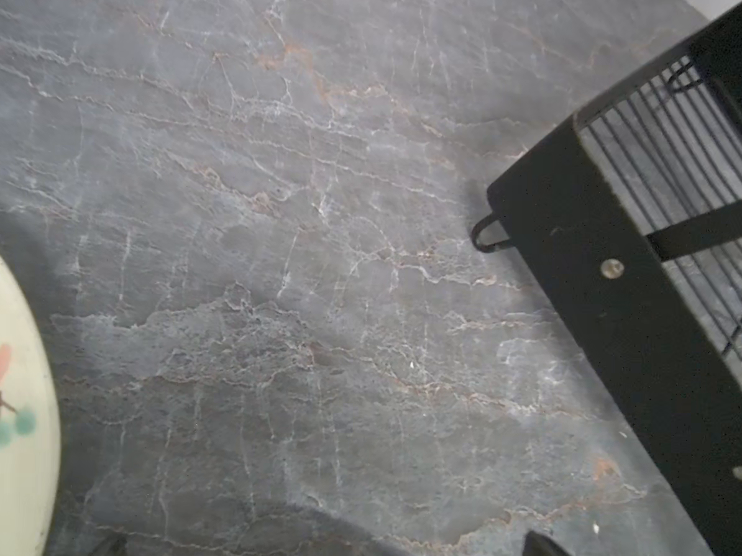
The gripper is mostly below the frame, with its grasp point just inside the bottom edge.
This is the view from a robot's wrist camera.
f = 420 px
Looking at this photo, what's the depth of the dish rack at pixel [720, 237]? 14.4cm
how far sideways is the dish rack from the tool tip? right: 13.5cm
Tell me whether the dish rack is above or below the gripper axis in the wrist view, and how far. up: 4.5cm
